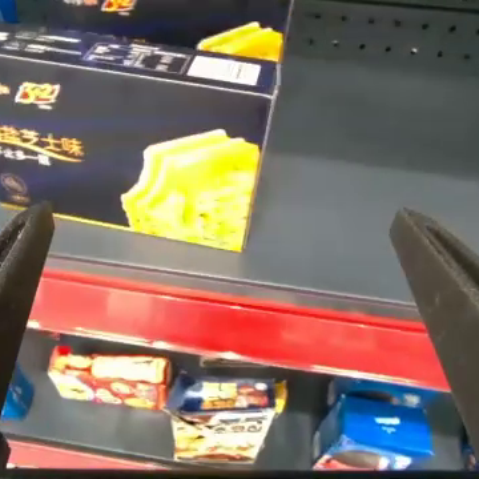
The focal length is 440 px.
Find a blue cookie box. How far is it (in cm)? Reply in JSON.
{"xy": [366, 426], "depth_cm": 48.0}
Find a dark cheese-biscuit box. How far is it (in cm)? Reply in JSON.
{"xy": [117, 124], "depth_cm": 21.2}
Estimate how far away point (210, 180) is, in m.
0.225
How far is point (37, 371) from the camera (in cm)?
63.2
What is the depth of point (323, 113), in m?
0.363
